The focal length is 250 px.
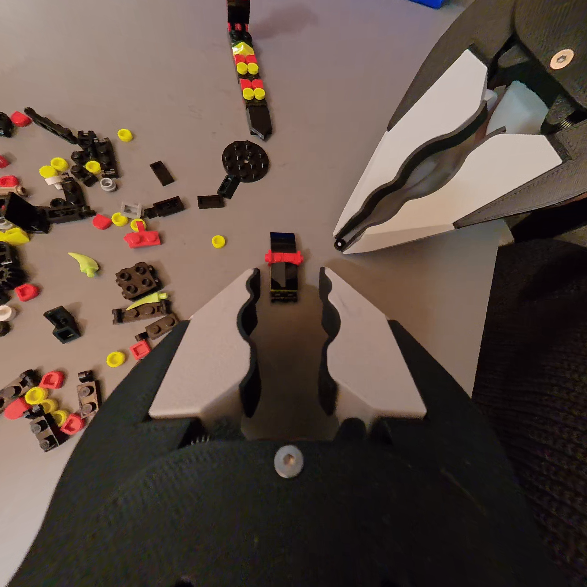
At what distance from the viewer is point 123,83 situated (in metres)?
0.17

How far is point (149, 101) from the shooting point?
6.79 inches

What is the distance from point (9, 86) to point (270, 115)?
0.548ft

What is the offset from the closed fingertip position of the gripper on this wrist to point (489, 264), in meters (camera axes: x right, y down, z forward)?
(0.150, -0.008, 0.036)

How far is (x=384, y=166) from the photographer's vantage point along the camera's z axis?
0.13 metres

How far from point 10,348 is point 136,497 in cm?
13.8

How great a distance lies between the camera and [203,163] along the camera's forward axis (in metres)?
0.17

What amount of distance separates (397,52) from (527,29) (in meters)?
0.19

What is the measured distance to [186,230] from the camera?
155mm

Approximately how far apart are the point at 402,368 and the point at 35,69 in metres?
0.28

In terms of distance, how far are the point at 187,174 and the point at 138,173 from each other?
30 mm

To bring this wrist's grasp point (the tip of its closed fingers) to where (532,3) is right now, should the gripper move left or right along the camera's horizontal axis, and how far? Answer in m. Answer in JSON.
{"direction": "right", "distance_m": 0.089}

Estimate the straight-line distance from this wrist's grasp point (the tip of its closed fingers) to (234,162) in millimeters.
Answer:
88

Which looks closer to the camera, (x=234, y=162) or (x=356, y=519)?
(x=356, y=519)

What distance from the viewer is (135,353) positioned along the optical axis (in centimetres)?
13.0

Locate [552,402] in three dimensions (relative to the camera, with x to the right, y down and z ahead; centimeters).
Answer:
(12.9, 5.4, 12.3)

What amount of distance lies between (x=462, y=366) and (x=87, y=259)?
23.9cm

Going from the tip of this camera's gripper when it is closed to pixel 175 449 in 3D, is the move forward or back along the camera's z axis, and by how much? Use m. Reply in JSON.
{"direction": "back", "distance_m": 0.097}

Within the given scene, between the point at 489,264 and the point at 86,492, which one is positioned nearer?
the point at 86,492

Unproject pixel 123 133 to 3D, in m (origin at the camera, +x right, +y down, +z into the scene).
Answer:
(-0.112, -0.105, 0.161)

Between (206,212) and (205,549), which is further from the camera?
(206,212)

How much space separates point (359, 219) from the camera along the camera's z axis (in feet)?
0.50

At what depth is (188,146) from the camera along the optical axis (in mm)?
169

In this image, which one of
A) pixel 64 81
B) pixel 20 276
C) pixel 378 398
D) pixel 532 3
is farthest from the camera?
pixel 64 81

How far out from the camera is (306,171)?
0.594 feet

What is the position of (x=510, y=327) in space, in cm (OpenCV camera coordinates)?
(15.4, 2.4, 17.5)

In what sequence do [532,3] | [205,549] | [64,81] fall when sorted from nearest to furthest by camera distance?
[205,549], [532,3], [64,81]
